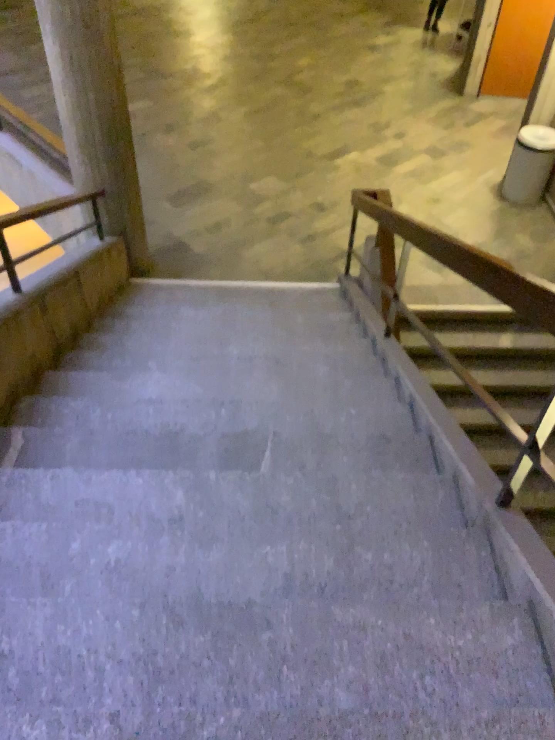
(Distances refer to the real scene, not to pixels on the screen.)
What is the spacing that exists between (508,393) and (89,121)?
383 cm

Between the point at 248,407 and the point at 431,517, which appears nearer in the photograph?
the point at 431,517

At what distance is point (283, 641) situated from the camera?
5.23 feet

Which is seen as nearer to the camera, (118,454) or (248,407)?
(118,454)

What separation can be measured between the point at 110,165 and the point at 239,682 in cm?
430

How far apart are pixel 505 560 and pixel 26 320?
2449mm

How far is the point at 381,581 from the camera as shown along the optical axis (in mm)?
1757

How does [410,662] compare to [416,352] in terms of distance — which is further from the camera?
[416,352]

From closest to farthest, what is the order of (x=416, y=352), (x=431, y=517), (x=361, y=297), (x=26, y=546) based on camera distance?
(x=26, y=546) → (x=431, y=517) → (x=416, y=352) → (x=361, y=297)

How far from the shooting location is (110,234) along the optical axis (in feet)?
16.1

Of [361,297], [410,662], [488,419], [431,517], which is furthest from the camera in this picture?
[361,297]

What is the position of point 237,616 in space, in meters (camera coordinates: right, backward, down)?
(-0.11, -1.65, 0.68)

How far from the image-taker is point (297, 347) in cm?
366

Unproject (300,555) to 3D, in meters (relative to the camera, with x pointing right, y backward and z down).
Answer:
(0.07, -1.89, 0.59)

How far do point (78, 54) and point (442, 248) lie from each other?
3322 millimetres

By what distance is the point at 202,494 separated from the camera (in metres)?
2.19

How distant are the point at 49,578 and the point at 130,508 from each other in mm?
355

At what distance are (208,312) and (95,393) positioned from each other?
4.76ft

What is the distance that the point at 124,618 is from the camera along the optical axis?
5.35 feet

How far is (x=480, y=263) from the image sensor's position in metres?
2.19

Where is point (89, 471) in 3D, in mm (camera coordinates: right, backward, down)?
(-708, -2326, 413)

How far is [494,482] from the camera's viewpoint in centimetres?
210

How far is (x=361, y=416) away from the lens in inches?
113
